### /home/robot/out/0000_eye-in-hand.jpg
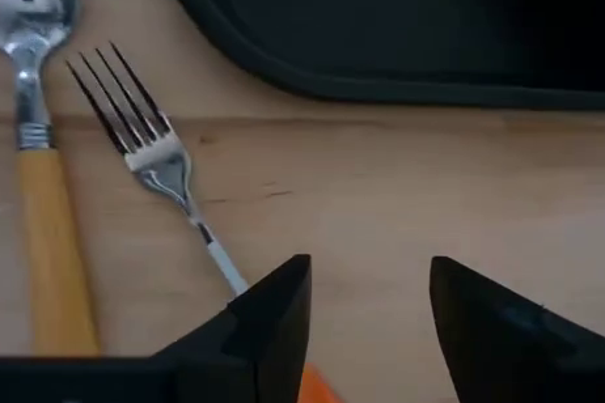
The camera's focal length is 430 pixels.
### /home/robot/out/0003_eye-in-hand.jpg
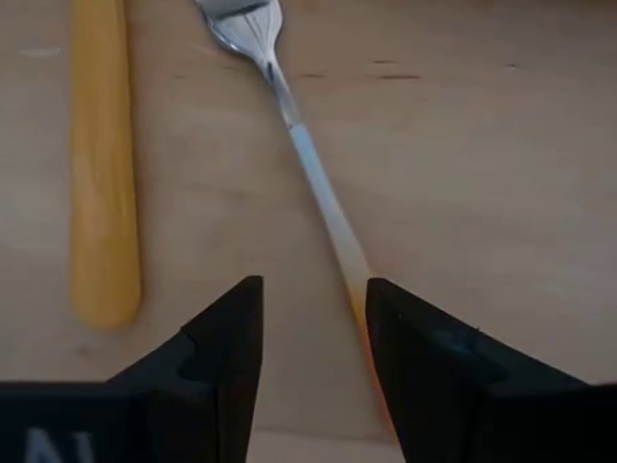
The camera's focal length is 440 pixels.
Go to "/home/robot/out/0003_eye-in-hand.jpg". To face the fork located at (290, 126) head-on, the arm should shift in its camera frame up.
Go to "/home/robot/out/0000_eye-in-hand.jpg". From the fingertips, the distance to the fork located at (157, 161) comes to 9.6 centimeters.
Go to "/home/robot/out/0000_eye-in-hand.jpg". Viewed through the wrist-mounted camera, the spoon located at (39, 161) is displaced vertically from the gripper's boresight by 2.1 centimeters up.
